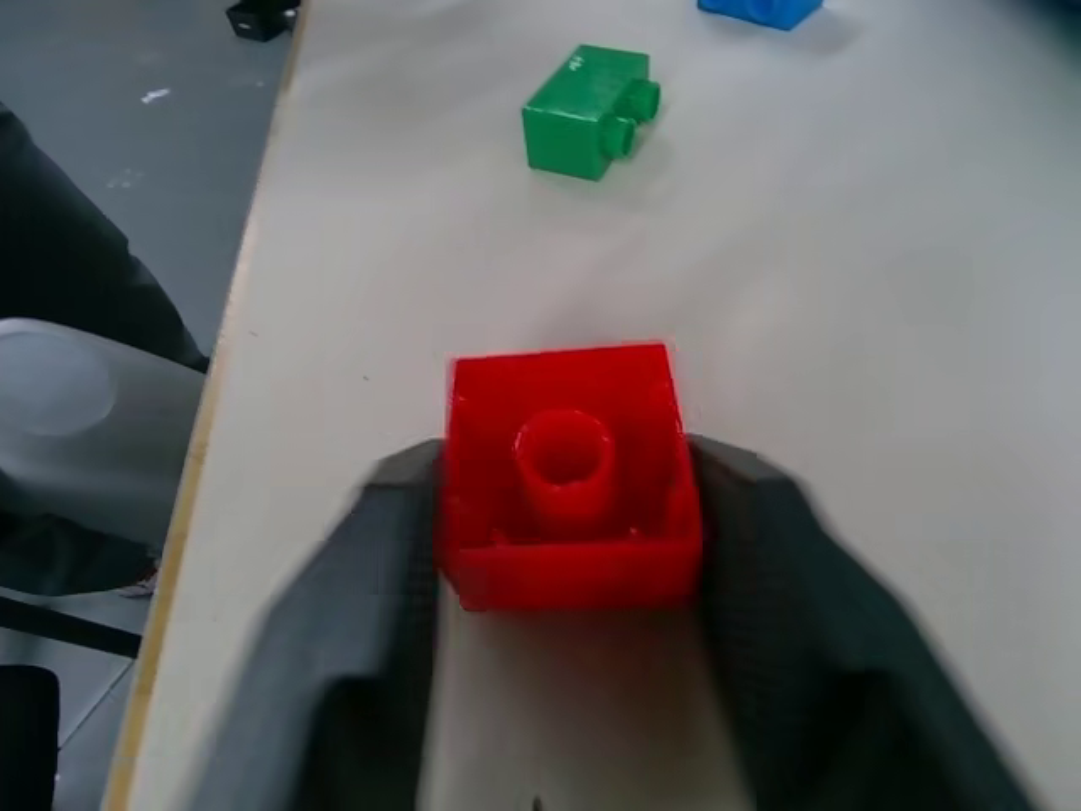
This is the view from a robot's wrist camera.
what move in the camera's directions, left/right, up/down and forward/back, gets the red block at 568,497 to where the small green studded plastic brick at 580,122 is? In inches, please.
0.2 inches to the right / 2.9 inches up / 2.5 inches forward
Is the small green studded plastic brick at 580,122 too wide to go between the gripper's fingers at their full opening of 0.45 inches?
yep
